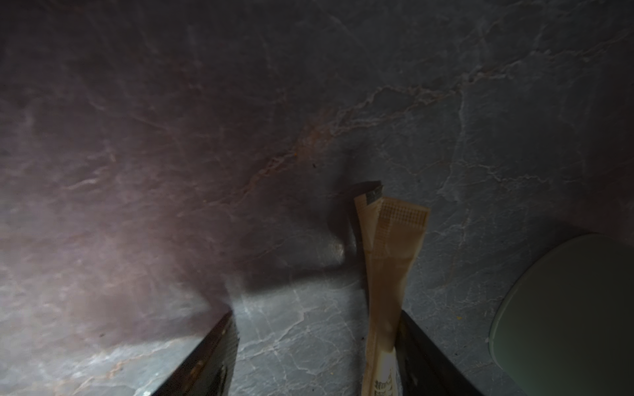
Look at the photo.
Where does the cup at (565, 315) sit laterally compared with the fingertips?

12.5 centimeters to the right.

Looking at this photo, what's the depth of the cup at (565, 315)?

11.1 centimeters.

